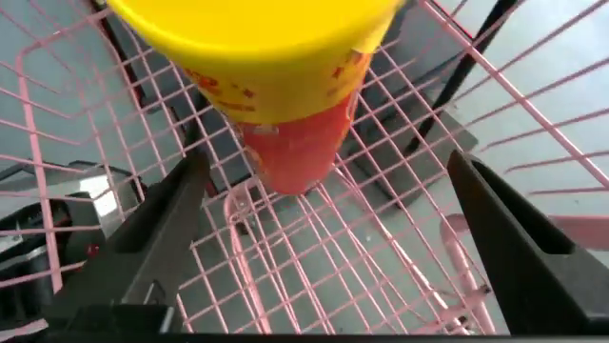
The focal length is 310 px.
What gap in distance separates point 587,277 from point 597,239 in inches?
7.42

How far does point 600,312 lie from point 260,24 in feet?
0.29

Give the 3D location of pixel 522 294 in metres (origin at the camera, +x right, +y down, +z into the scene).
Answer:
(0.055, 0.031, 0.077)

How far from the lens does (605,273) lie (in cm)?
6.9

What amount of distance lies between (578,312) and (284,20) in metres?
0.08

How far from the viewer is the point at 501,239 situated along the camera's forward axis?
8.6 cm

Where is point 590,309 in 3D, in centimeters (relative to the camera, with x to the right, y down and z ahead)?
(5.6, 2.7, 6.0)

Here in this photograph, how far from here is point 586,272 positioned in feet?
0.23

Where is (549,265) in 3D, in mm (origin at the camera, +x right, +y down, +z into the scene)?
(55, 21, 69)

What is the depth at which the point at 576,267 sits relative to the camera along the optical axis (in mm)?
69

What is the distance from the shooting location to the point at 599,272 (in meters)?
0.07

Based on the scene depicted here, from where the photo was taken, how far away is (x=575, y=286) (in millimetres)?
64

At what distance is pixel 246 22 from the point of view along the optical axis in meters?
0.07

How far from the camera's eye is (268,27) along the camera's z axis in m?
0.07

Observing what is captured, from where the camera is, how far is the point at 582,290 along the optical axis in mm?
64
